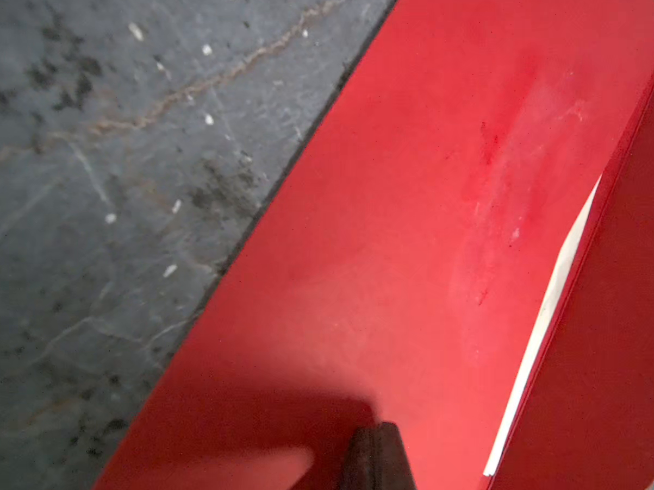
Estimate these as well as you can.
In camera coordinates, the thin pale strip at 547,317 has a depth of five inches.
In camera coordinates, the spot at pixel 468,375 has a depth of four inches.
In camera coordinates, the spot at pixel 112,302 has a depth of three inches.
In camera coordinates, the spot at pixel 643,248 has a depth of five inches.
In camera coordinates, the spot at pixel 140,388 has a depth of three inches.
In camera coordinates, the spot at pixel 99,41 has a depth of three inches.
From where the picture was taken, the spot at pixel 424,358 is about four inches away.
